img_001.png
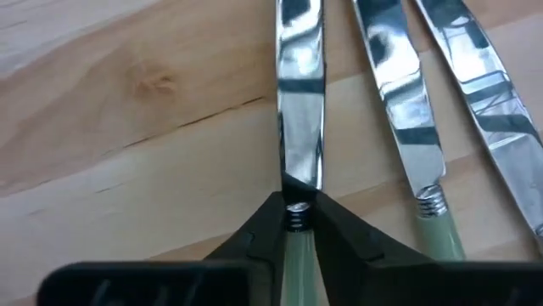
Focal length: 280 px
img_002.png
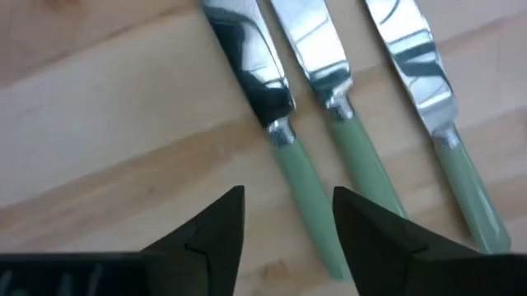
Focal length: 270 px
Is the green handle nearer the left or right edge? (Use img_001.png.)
Right

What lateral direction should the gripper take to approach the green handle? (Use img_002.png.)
Right

